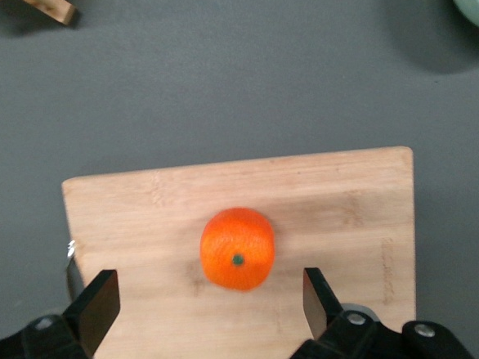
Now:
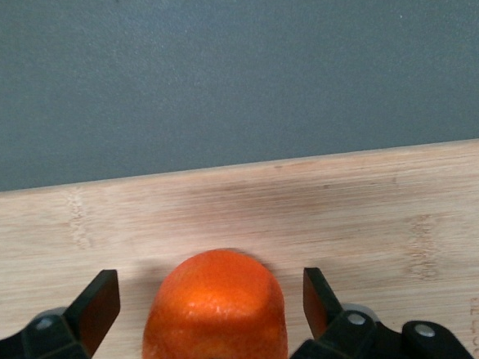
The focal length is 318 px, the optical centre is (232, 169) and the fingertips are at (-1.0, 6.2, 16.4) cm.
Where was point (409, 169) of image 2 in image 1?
[345, 164]
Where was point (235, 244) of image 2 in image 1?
[246, 205]
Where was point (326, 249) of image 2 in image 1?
[299, 209]
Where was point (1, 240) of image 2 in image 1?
[110, 201]
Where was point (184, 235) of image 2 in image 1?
[217, 200]
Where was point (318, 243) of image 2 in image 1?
[294, 205]
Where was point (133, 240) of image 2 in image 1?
[188, 202]
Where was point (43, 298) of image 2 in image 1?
[133, 236]
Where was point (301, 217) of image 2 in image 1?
[284, 190]
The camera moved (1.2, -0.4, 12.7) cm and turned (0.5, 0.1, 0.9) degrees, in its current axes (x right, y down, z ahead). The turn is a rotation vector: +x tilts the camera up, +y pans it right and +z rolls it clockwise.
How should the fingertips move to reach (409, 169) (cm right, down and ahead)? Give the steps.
In image 1: (345, 164)
Lens distortion: small
Corrected for the turn = (345, 164) rotated by (-0.5, -0.1, -0.9) degrees = (344, 165)
Parallax in x = 344 - 409 = -65 px
Pixels from centre = 344 - 232 = 112 px
Depth = (focal length · move right - pixels from centre · move ahead) / parallax = (318 · 1.2 - 112 · 12.7) / (-65) = (381.6 - 1422.4) / (-65) = -1040.8 / (-65) = 16.0 cm
Right of the camera = (x - centre x) · depth / focal length = (409 - 232) · 16.0 / 318 = 8.9 cm
Down from the camera = (y - centre y) · depth / focal length = (169 - 169) · 16.0 / 318 = 0.0 cm
Offset = (right, down, depth) - fingertips = (8.9, 0.0, 16.0) - (-1.0, 6.2, 16.4) = (9.9, -6.2, -0.4) cm
Would the fingertips close on that exact spot? no
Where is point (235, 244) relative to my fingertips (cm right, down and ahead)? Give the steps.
In image 1: (246, 205)
Lens distortion: small
Corrected for the turn = (246, 205) rotated by (-0.5, -0.1, -0.9) degrees = (246, 208)
Parallax in y = 208 - 244 = -36 px
Pixels from centre = 208 - 169 = 39 px
Depth = (focal length · move down - pixels from centre · move ahead) / parallax = (318 · (-0.4) - 39 · 12.7) / (-36) = (-127.2 - 495.3) / (-36) = -622.5 / (-36) = 17.3 cm
Right of the camera = (x - centre x) · depth / focal length = (235 - 232) · 17.3 / 318 = 0.2 cm
Down from the camera = (y - centre y) · depth / focal length = (244 - 169) · 17.3 / 318 = 4.1 cm
Offset = (right, down, depth) - fingertips = (0.2, 4.1, 17.3) - (-1.0, 6.2, 16.4) = (1.2, -2.1, 0.9) cm
Would the fingertips close on that exact spot? no
